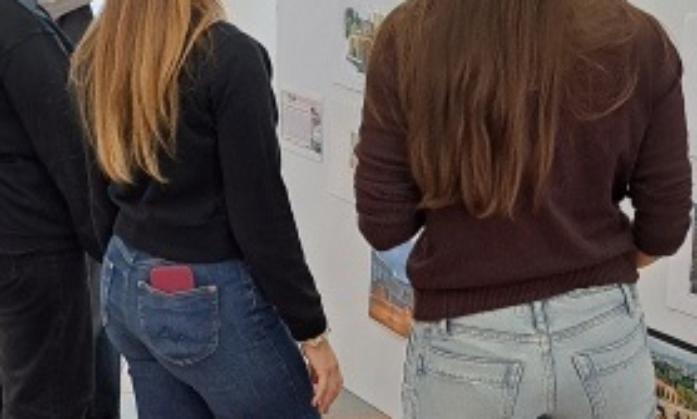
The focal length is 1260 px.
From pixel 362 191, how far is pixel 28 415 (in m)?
1.20

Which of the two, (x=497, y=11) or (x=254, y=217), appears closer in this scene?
(x=497, y=11)

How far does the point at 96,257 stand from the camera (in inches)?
93.2

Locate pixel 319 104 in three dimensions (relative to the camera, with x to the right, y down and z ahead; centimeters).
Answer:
(-8, -29, 345)

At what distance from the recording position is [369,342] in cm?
349

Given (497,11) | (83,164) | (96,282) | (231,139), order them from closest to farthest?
(497,11)
(231,139)
(83,164)
(96,282)

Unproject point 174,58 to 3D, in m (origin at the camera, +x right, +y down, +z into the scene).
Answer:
(-0.25, -0.21, 1.79)

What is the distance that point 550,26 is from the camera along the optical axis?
1477 mm

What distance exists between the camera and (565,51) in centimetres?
149

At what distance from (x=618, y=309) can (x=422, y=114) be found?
0.37m

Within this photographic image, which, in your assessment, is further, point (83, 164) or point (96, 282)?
point (96, 282)

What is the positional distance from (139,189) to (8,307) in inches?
25.7

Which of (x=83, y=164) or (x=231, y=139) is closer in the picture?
(x=231, y=139)

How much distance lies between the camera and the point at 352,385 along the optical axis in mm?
3596

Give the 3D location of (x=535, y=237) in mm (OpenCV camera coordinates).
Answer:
(233, 34, 1566)

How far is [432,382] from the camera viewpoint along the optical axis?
163 cm

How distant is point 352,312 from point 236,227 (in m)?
1.69

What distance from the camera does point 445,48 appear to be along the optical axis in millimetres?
1492

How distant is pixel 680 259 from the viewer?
240 cm

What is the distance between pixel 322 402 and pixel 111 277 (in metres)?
0.39

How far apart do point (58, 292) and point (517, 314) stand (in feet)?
3.89

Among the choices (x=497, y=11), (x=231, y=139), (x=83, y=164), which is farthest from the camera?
(x=83, y=164)

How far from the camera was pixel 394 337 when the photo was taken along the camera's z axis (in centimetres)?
337
